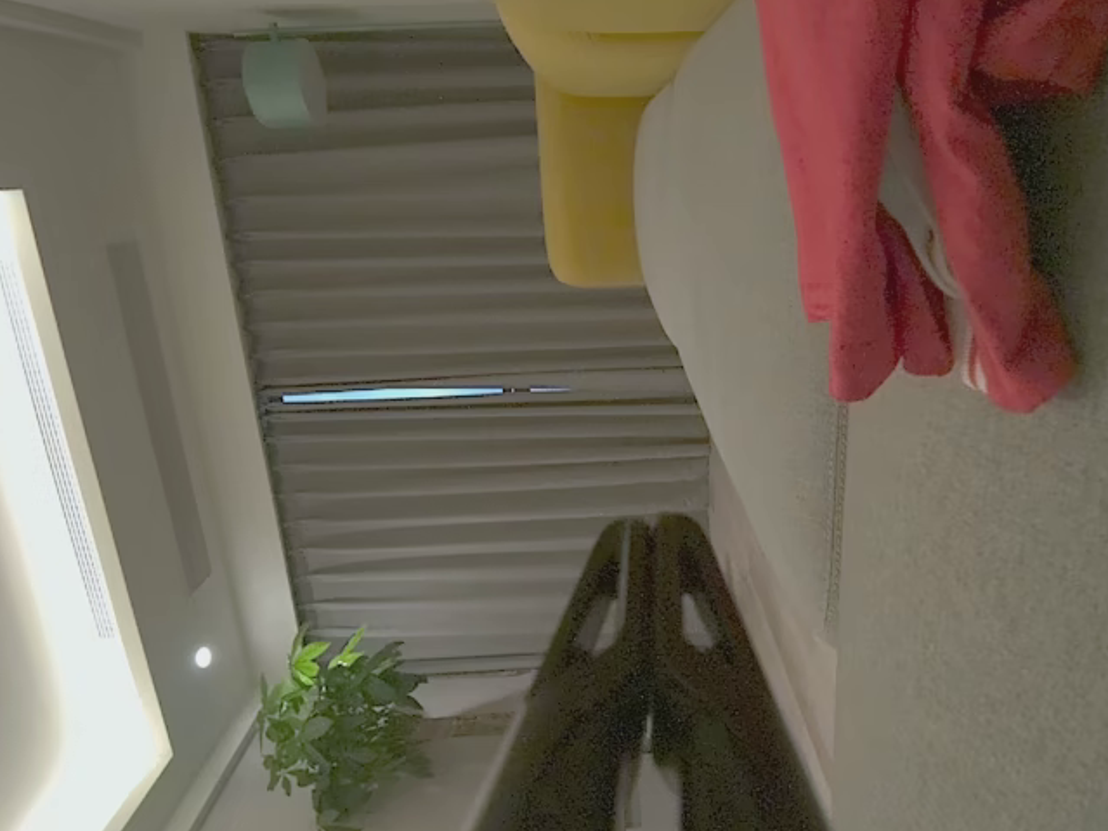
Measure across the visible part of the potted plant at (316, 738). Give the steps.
Actual span ≈ 62.0 cm
Edge pixels: (260, 744), (417, 729)
Span in the image = √((417 − 260)² + (744 − 729)²) = 158 px
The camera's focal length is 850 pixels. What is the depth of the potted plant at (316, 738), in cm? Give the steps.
Depth = focal length × actual span / span in the image = 850 × 62.0 / 158 = 333.5 cm
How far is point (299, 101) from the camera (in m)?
2.897
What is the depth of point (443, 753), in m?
3.777
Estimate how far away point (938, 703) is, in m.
0.278
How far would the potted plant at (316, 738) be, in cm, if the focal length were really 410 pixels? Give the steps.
Depth = focal length × actual span / span in the image = 410 × 62.0 / 158 = 160.9 cm
